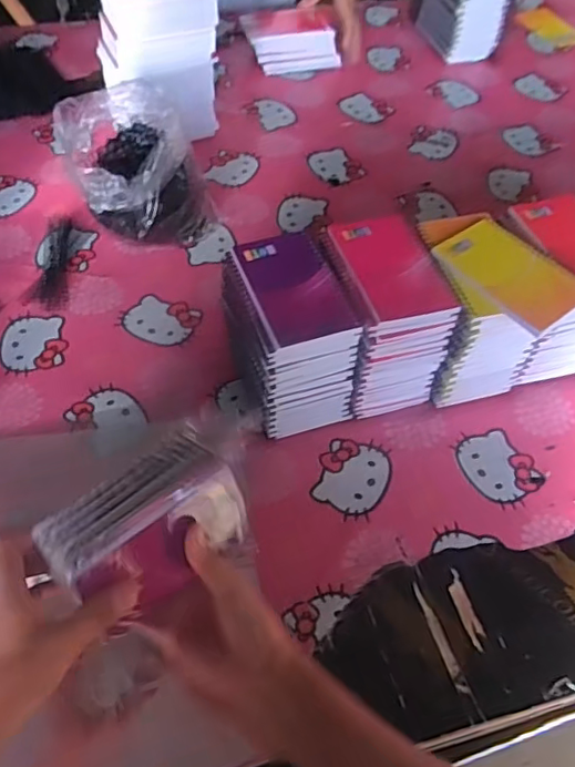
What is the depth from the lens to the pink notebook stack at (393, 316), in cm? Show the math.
Edge pixels: (379, 216), (412, 406)
True size parallel to the image plane ≈ 19.8 cm
Size in pixels = sqrt((412 - 379)^2 + (406 - 216)^2) = 193 px
Focal length ≈ 650 px
Depth = focal length * true size / size in pixels = 650 * 19.8 / 193 = 66.7 cm
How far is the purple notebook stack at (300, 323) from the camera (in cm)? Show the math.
Edge pixels: (292, 233), (292, 435)
True size parallel to the image plane ≈ 20.2 cm
Size in pixels = 435 - 233 = 202 px
Depth = focal length * true size / size in pixels = 650 * 20.2 / 202 = 65.0 cm
